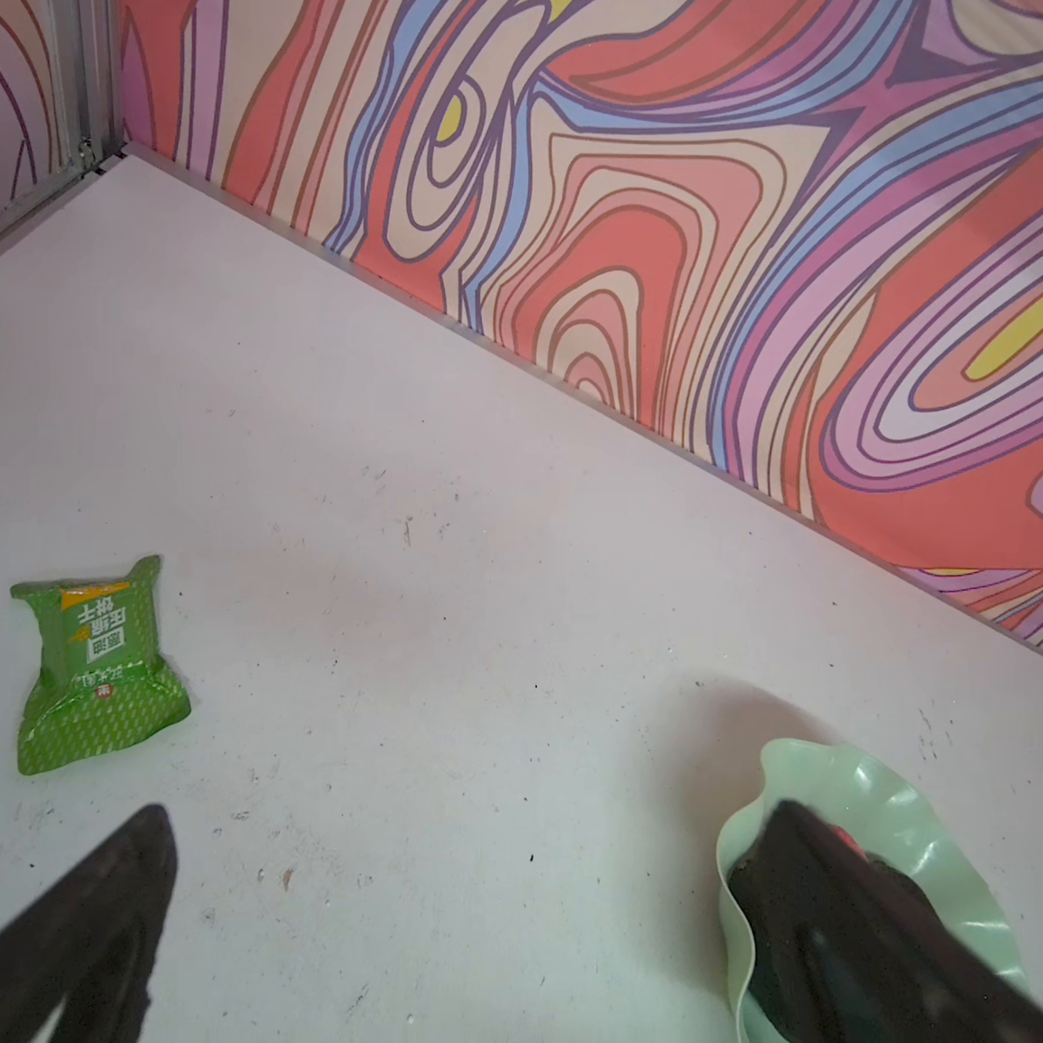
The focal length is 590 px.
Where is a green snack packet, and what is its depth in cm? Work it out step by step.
Pixel: (110, 694)
Edges: (72, 580), (107, 752)
Size in the image = √((107 − 72)² + (752 − 580)²) = 176 px
Physical size ≈ 7.9 cm
Distance from the camera = focal length × physical size / size in the image = 590 × 7.9 / 176 = 26.5 cm
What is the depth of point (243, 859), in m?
0.28
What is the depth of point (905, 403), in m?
0.54
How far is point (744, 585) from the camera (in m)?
0.52
